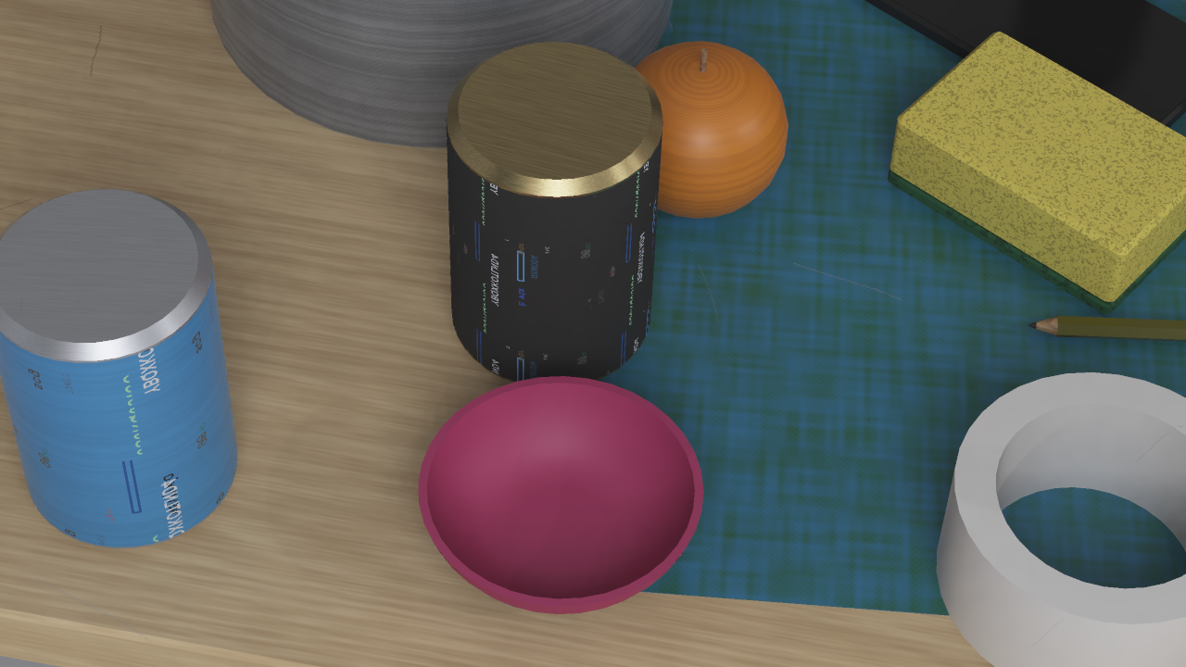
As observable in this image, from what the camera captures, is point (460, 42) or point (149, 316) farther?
point (460, 42)

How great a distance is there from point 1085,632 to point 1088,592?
0.013 metres

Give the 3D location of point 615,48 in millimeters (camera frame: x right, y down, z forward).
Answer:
(9, -112, 1013)

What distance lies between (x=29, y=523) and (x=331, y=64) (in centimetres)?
21.6

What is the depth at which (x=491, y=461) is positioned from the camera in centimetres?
90.1

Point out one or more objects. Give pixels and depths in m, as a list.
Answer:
- bowl (561, 494): 0.901 m
- sponge (1046, 170): 0.962 m

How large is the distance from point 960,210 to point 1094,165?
54 millimetres

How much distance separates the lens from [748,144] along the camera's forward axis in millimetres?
951

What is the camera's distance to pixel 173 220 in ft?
2.747

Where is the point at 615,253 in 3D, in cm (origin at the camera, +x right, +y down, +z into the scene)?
(0.8, -2.8, 88.5)

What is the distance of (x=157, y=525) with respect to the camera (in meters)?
0.876

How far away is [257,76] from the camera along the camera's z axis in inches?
40.41

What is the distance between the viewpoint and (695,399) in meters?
0.935

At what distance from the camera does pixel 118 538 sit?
0.877m

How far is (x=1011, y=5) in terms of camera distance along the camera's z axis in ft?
3.483

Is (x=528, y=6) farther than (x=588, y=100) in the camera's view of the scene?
Yes

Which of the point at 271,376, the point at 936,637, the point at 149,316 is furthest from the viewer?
the point at 271,376

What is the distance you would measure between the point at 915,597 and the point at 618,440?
0.384ft
